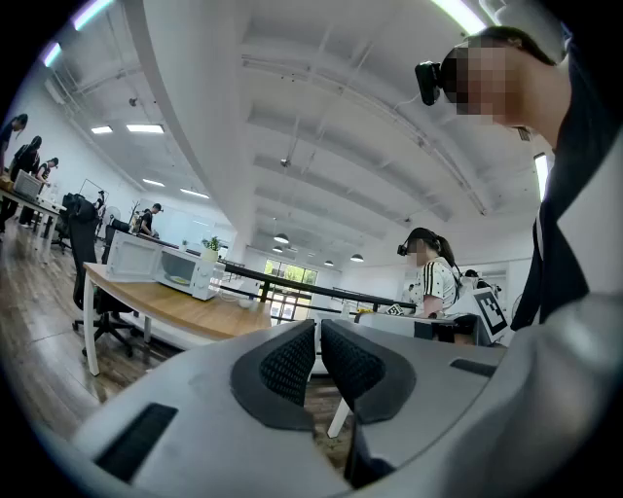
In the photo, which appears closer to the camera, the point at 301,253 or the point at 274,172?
the point at 274,172

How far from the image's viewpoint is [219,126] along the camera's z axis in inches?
60.85

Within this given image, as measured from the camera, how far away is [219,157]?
1.973 metres

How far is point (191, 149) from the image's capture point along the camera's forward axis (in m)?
1.284

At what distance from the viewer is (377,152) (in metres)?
2.471

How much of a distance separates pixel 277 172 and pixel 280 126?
1420mm

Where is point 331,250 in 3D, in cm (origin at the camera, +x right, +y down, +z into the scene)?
(77.3, 5.4, 638.4)

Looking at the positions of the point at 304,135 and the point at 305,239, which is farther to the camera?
the point at 305,239

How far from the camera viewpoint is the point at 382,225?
5.076 meters

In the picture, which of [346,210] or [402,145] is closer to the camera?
[402,145]

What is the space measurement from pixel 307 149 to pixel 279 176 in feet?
4.239

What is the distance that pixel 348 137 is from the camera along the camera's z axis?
233.3 cm

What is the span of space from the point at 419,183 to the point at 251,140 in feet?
13.075

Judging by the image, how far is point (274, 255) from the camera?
5.874 metres

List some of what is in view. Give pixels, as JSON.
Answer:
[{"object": "microwave", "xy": [165, 268]}]

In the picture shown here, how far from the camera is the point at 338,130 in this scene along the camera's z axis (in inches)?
87.86

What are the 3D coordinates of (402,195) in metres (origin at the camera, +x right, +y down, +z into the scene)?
(2.380, -1.434, 3.479)

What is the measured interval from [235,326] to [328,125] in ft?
10.108
